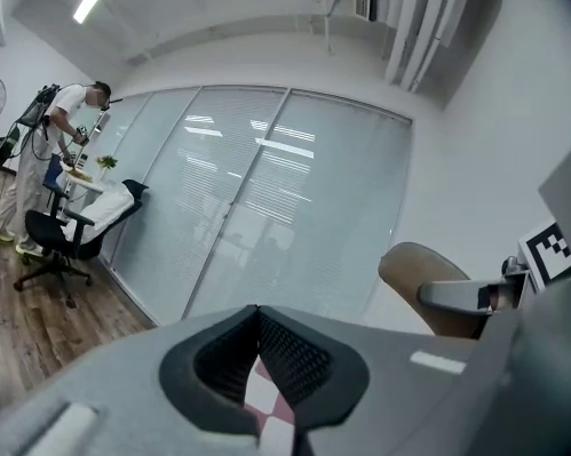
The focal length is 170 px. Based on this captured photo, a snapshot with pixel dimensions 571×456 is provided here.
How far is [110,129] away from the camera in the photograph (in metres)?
1.76

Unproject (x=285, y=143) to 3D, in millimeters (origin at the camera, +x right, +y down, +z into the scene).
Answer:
(12, -647, 1249)

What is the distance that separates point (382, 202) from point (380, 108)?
2.743 ft

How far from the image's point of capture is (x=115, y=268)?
1.25 m

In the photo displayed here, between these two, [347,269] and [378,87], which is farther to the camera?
[378,87]

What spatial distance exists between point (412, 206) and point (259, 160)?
1123mm

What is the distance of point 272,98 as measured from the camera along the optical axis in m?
1.35

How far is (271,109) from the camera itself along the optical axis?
4.344 feet

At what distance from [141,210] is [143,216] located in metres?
0.08

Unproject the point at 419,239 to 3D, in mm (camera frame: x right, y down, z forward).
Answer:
(869, 75, 1009)

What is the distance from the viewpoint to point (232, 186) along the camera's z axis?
1.22 m

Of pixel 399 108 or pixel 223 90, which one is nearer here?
pixel 399 108

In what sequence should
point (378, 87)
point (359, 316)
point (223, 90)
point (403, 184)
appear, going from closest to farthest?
1. point (359, 316)
2. point (403, 184)
3. point (378, 87)
4. point (223, 90)

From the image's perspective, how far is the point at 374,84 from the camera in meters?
1.25

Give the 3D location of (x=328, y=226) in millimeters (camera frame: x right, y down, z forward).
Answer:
(276, -7, 1099)

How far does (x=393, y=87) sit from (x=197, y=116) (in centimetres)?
190.9

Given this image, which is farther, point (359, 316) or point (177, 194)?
point (177, 194)

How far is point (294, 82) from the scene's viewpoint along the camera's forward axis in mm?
1344

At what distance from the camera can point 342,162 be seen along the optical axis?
116.9 cm

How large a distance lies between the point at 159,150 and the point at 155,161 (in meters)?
0.14

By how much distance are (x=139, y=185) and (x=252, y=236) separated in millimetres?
1242

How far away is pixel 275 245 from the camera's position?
1116mm

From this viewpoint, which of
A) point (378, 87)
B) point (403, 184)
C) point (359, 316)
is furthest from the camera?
point (378, 87)
